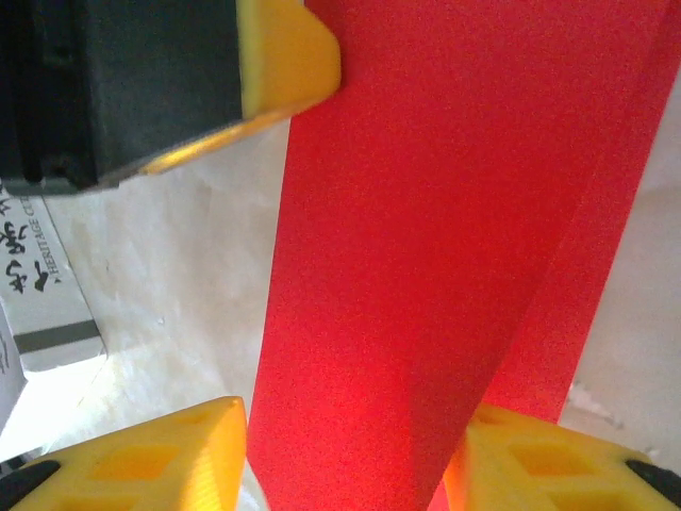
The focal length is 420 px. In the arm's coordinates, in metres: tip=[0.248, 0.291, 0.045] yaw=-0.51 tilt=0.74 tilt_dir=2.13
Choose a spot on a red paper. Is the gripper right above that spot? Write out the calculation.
Red paper: at (426, 245)
Where the gripper would land: (412, 375)
Gap right in the picture: about 0.003 m
Gap up in the picture: about 0.037 m
Picture right, in the arm's axes = (cos(yaw), sin(yaw)) = (cos(-0.51), sin(-0.51)) = (0.873, -0.488)
Picture up, in the arm's axes = (-sin(yaw), cos(yaw)) = (0.488, 0.873)
Move = gap right * picture right + gap up * picture up = 0.003 * (0.873, -0.488) + 0.037 * (0.488, 0.873) = (0.021, 0.031) m
Goal = tip + move = (0.248, 0.291) + (0.021, 0.031) = (0.269, 0.322) m
Distance to move = sqrt(0.021^2 + 0.031^2) = 0.037 m
Lined up (within 0.02 m)? 0.037 >= 0.02, so no
